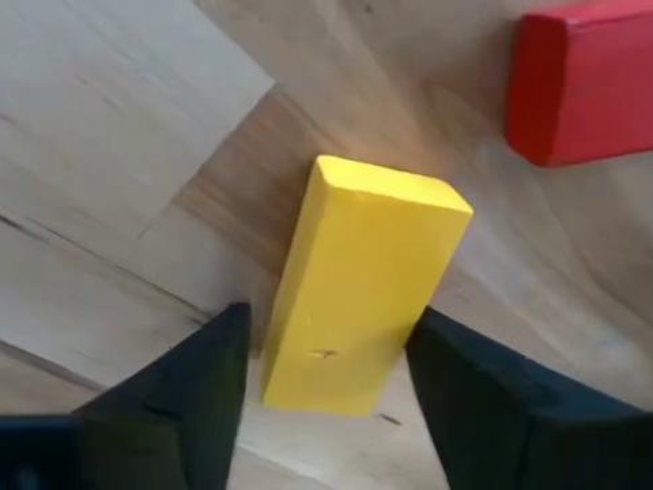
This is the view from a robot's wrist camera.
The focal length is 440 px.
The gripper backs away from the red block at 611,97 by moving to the left.
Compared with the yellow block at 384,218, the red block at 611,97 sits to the right in the photo.
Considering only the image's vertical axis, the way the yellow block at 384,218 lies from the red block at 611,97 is down.
